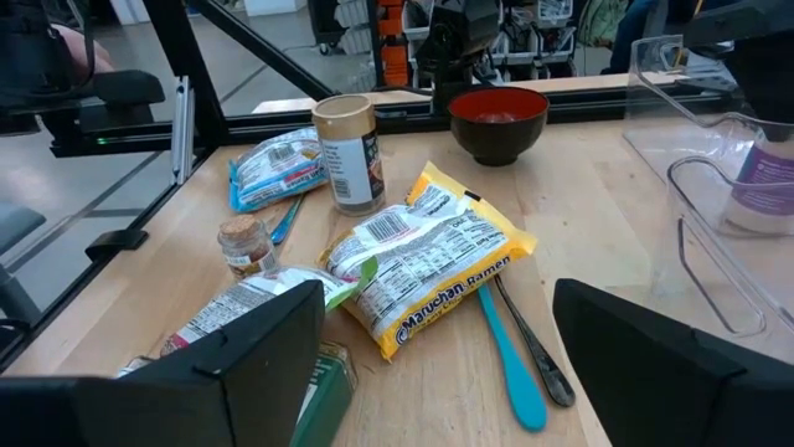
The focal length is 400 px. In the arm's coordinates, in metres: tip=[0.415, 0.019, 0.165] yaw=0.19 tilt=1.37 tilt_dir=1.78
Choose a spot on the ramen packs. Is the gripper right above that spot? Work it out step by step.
Ramen packs: pixel (428, 266)
Spot straight below the gripper: below the image
Error right in the image ≈ -0.002 m
Error up in the image ≈ 0.145 m
Image right, in the arm's axes = (cos(yaw), sin(yaw)) = (cos(0.19), sin(0.19)) = (0.982, 0.189)
Image up, in the arm's axes = (-sin(yaw), cos(yaw)) = (-0.189, 0.982)
Move = error right · image right + error up · image up = -0.002 · (0.982, 0.189) + 0.145 · (-0.189, 0.982) = (-0.029, 0.142) m
Goal = tip + move = (0.415, 0.019) + (-0.029, 0.142) = (0.386, 0.161) m
Distance to move = √((-0.029)² + 0.142²) = 0.145 m
Lined up (within 0.02 m)? 0.145 ≥ 0.02, so no
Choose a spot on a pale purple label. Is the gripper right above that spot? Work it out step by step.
Pale purple label: pixel (757, 186)
Spot straight below the gripper: below the image
Error right in the image ≈ 0.259 m
Error up in the image ≈ 0.196 m
Image right, in the arm's axes = (cos(yaw), sin(yaw)) = (cos(0.19), sin(0.19)) = (0.982, 0.189)
Image up, in the arm's axes = (-sin(yaw), cos(yaw)) = (-0.189, 0.982)
Move = error right · image right + error up · image up = 0.259 · (0.982, 0.189) + 0.196 · (-0.189, 0.982) = (0.217, 0.241) m
Goal = tip + move = (0.415, 0.019) + (0.217, 0.241) = (0.632, 0.260) m
Distance to move = √(0.217² + 0.241²) = 0.324 m
Lined up (within 0.02 m)? 0.324 ≥ 0.02, so no
